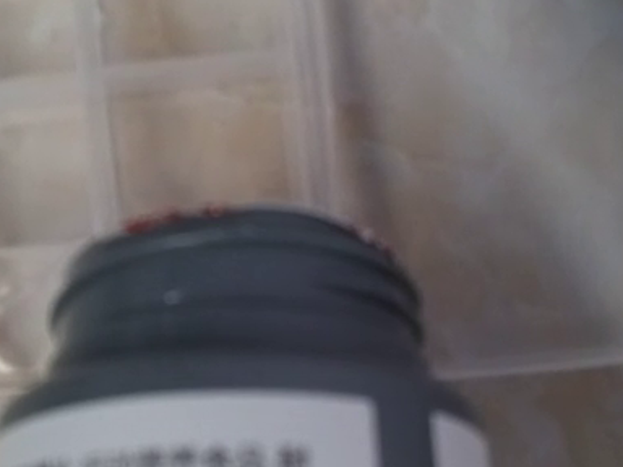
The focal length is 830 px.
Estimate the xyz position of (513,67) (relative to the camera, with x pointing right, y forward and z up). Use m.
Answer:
(0.036, 0.145, 0.029)

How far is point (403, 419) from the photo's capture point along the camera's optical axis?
0.215 ft

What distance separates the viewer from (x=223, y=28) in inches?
5.48

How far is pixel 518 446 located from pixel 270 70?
3.14 inches

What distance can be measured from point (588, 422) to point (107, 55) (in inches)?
4.23

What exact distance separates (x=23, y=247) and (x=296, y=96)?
5.3 centimetres

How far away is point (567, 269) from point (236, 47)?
7.0 cm

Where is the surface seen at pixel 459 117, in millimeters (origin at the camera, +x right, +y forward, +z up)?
(26, 144, 20)

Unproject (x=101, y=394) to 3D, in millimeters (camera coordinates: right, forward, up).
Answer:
(-16, 63, -13)

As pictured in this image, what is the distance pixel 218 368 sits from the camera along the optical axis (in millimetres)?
63

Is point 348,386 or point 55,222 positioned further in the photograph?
point 55,222

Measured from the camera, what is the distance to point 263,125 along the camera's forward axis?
0.14m

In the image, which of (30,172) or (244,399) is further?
(30,172)

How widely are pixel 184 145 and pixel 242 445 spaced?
0.09 metres

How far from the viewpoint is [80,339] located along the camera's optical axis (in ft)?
0.25

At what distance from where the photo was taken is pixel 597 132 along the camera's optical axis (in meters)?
0.15

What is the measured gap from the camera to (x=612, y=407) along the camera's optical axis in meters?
0.15

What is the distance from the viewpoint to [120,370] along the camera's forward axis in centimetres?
6.4

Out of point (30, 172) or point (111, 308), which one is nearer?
point (111, 308)

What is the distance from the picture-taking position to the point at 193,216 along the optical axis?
0.08m

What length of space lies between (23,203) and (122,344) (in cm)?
7.4
